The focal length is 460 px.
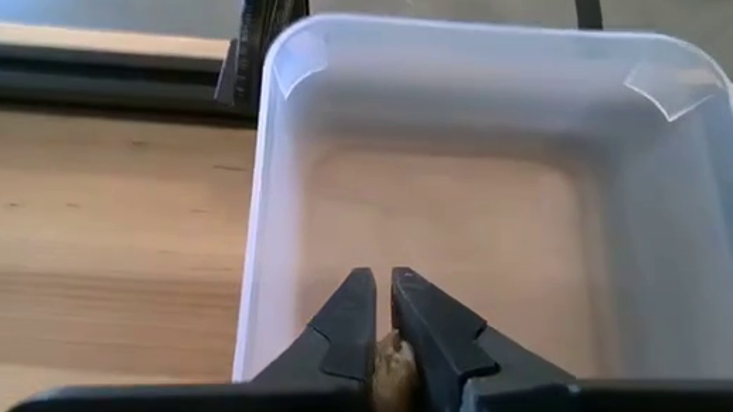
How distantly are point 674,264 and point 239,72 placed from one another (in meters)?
0.158

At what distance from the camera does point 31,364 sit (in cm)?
15.1

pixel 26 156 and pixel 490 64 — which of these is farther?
pixel 26 156

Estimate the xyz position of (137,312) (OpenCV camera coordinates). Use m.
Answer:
(-0.082, 0.038, 0.159)

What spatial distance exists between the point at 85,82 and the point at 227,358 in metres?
0.118

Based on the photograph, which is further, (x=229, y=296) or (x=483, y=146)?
(x=483, y=146)

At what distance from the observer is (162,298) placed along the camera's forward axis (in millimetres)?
161

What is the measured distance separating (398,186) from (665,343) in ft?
0.335

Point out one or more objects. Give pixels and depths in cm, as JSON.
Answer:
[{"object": "pale basket", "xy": [480, 166], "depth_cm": 18.6}]

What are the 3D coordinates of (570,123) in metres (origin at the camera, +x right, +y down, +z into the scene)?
(0.071, -0.029, 0.163)

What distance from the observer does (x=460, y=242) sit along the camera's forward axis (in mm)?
175

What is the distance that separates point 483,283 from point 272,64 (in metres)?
0.107

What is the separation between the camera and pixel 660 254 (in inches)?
5.97

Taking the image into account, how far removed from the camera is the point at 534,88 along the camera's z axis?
14.3cm

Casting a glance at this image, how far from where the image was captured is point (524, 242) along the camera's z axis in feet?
0.579

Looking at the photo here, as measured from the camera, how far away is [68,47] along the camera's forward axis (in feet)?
0.569

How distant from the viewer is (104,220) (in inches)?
6.66

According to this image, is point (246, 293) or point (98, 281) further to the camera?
point (98, 281)
